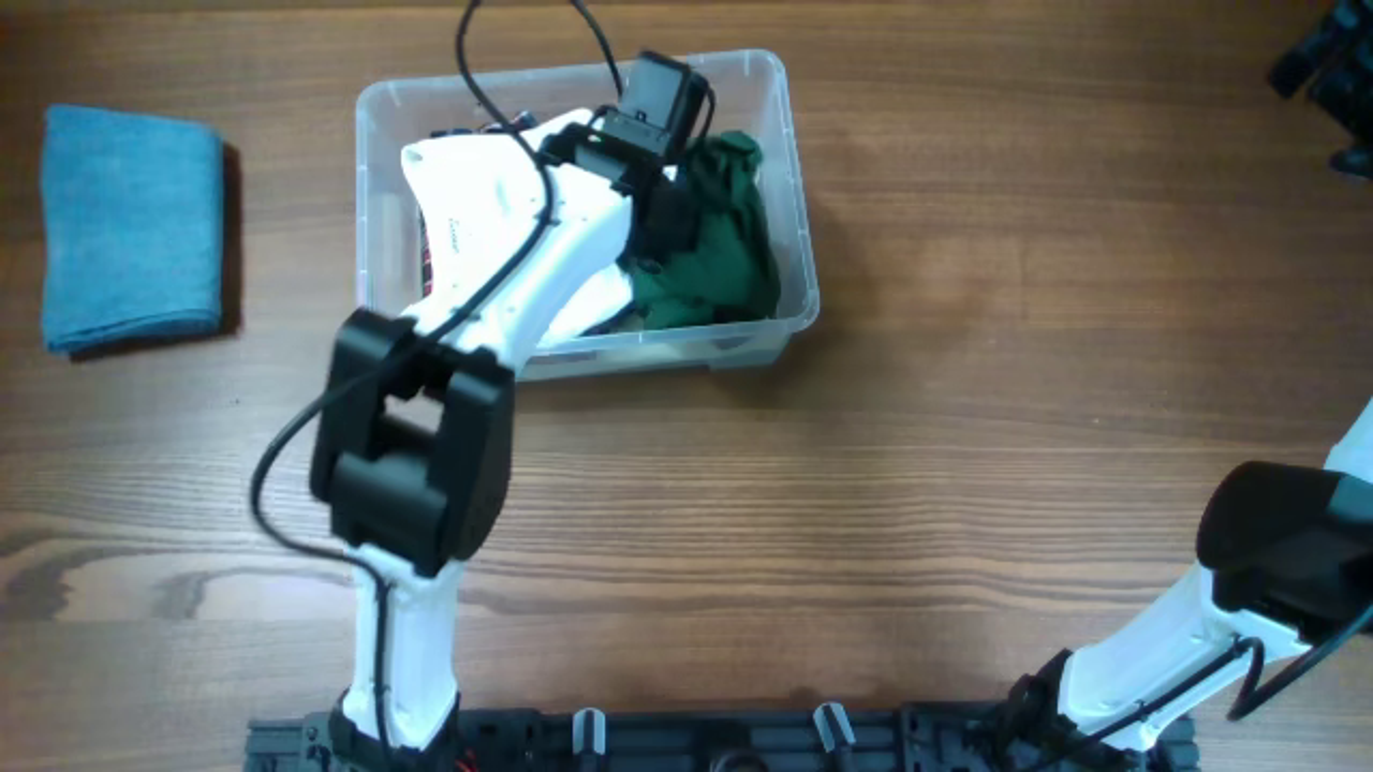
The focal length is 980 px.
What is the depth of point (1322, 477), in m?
0.44
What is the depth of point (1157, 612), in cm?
60.2
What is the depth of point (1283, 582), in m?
0.49
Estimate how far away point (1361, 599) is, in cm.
48.0
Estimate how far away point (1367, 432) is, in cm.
45.3
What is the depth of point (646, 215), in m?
0.66
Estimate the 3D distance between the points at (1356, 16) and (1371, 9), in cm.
0.9
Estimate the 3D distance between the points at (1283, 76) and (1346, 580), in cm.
32.9
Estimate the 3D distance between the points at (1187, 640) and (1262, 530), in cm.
11.6
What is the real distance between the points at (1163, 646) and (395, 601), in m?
0.45
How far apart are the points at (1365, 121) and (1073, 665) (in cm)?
39.4
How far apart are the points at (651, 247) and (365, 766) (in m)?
0.45
